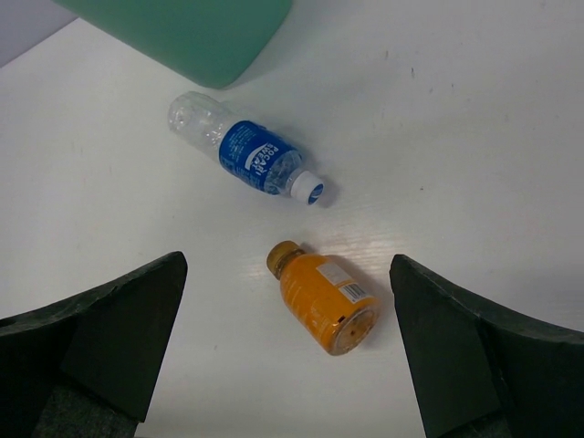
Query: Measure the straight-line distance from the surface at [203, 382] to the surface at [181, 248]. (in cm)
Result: About 16.7 centimetres
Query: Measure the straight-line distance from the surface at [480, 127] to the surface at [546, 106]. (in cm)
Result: About 5.3 centimetres
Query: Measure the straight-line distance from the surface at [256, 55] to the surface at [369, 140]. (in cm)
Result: About 19.1 centimetres
